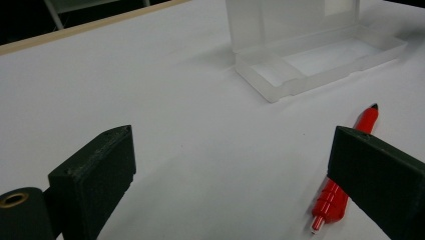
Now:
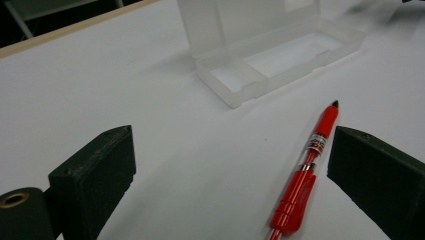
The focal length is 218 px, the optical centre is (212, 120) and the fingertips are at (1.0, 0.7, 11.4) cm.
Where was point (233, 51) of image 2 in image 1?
[272, 49]
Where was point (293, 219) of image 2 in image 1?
[336, 208]
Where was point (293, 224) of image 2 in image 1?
[336, 213]
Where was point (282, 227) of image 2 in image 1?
[326, 214]
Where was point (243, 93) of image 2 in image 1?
[281, 89]
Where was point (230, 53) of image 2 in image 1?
[269, 51]
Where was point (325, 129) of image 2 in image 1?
[366, 128]
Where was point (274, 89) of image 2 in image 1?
[311, 88]
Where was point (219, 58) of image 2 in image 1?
[258, 55]
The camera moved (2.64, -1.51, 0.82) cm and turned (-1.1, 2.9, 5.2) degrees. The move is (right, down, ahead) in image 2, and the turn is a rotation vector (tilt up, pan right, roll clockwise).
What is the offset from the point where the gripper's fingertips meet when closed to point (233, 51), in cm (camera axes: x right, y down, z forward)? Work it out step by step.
Same point in image 1: (272, 49)
Lens distortion: small
Corrected for the turn = (272, 49) rotated by (1.1, -2.9, -5.2) degrees = (254, 41)
Disparity in x = 254 - 233 = 21 px
Pixels from centre = 254 - 212 = 42 px
Depth = (focal length * move right - pixels from centre * move ahead) / disparity = (218 * 2.64 - 42 * 0.82) / 21 = (575.52 - 34.44) / 21 = 541.08 / 21 = 25.8 cm
Right of the camera = (x - centre x) * depth / focal length = (233 - 212) * 25.8 / 218 = 2.5 cm
Down from the camera = (y - centre y) * depth / focal length = (51 - 120) * 25.8 / 218 = -8.2 cm
From the fingertips = (right, down, depth) - fingertips = (2.5, -8.2, 25.8) - (1.0, 0.7, 11.4) = (1.5, -8.9, 14.4) cm
Between the fingers? no
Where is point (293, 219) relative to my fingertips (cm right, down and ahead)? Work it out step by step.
Same point in image 1: (336, 208)
Lens distortion: small
Corrected for the turn = (336, 208) rotated by (1.1, -2.9, -5.2) degrees = (328, 190)
Disparity in x = 328 - 293 = 35 px
Pixels from centre = 328 - 212 = 116 px
Depth = (focal length * move right - pixels from centre * move ahead) / disparity = (218 * 2.64 - 116 * 0.82) / 35 = (575.52 - 95.12) / 35 = 480.4 / 35 = 13.7 cm
Right of the camera = (x - centre x) * depth / focal length = (293 - 212) * 13.7 / 218 = 5.1 cm
Down from the camera = (y - centre y) * depth / focal length = (219 - 120) * 13.7 / 218 = 6.2 cm
From the fingertips = (right, down, depth) - fingertips = (5.1, 6.2, 13.7) - (1.0, 0.7, 11.4) = (4.1, 5.5, 2.3) cm
Between the fingers? no
